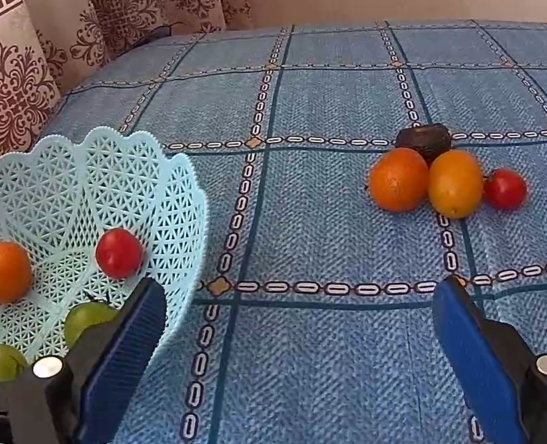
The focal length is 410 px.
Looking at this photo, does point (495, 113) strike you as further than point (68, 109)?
No

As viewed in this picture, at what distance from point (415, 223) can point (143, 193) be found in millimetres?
165

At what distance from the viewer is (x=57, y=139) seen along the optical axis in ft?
0.816

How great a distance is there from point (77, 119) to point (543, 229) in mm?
405

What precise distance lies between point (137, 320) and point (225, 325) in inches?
4.31

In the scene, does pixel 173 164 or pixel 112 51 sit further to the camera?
pixel 112 51

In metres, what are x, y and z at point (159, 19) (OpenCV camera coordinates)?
(-0.188, -0.320, 0.583)

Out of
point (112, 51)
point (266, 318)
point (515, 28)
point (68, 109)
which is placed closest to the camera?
point (266, 318)

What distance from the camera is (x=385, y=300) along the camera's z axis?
0.659 feet

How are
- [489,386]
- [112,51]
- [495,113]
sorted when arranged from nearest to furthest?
[489,386], [495,113], [112,51]

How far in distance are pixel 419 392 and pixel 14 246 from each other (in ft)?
0.780

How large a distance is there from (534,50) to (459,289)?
1.380ft

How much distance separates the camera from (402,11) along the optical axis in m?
0.974

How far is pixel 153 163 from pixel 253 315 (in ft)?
0.344

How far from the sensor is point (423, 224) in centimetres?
23.2

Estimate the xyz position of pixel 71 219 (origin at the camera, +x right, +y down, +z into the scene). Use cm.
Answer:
(-13.7, 0.1, 25.5)

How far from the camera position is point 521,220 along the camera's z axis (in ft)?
0.719

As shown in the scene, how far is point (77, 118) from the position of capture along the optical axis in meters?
0.368

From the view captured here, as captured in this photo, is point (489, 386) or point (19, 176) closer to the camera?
point (489, 386)

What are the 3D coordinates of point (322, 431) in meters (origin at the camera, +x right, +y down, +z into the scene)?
(0.020, 0.091, 0.160)

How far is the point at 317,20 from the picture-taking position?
1.044 m

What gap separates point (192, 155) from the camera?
30.5cm

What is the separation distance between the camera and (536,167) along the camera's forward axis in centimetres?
24.7
